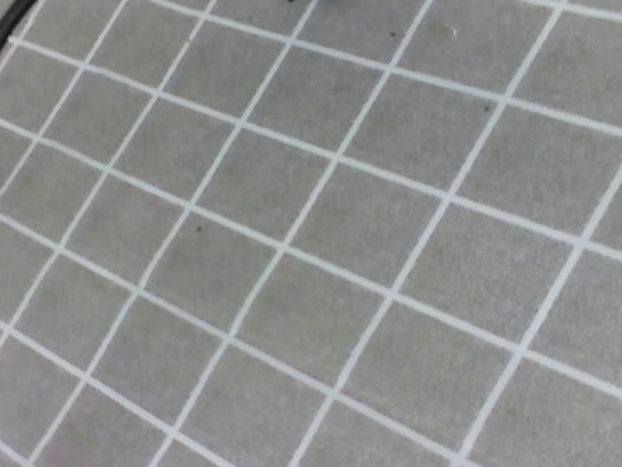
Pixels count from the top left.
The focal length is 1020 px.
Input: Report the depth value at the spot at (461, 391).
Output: 0.331 metres.
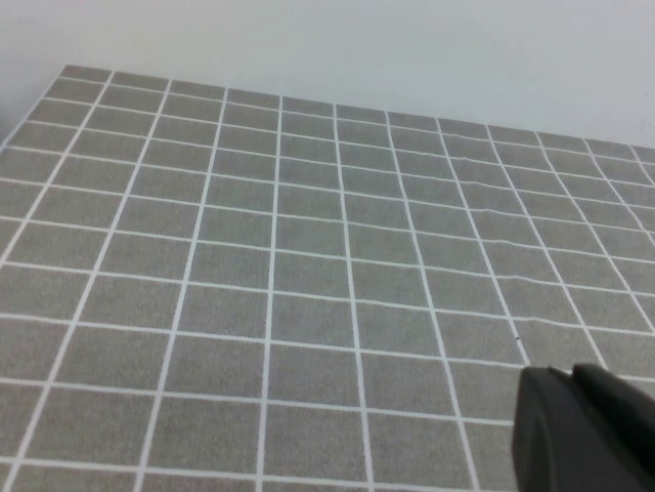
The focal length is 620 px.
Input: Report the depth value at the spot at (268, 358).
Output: 0.310 metres.
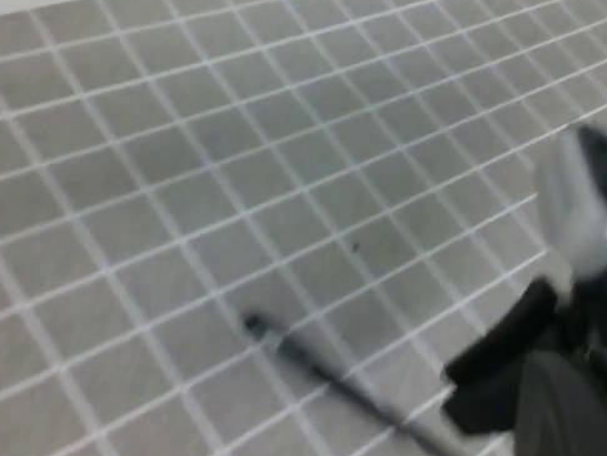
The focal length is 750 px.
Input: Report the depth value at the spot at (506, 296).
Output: 0.545 metres.
